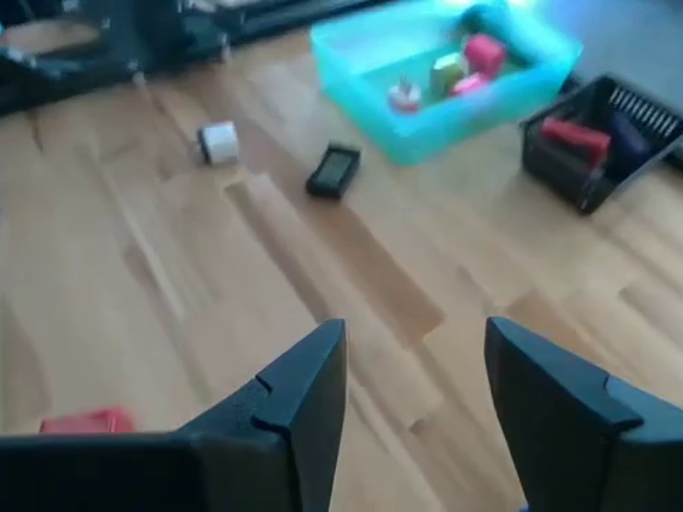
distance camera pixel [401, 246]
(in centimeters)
41.0
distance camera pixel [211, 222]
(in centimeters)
42.9
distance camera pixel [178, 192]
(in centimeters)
45.1
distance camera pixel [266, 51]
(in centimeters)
59.4
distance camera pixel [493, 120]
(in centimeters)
49.2
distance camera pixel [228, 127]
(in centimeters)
46.0
